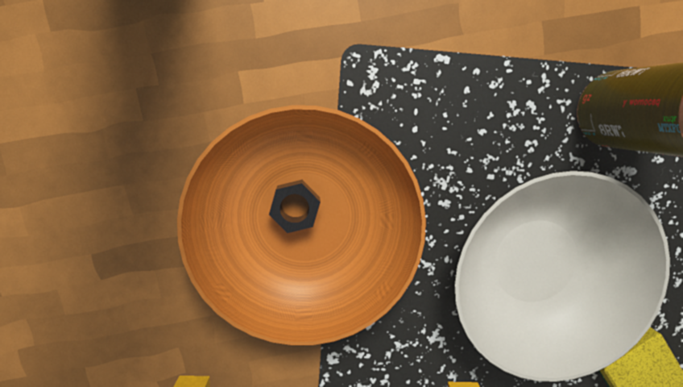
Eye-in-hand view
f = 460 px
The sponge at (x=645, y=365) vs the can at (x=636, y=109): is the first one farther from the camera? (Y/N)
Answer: Y
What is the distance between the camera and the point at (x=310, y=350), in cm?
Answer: Its depth is about 43.2 cm.
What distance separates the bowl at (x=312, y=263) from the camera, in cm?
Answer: Looks like 41.1 cm.
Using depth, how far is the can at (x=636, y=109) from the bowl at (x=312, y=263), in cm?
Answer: roughly 28.0 cm
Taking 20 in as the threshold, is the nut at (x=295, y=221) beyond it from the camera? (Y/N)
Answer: N
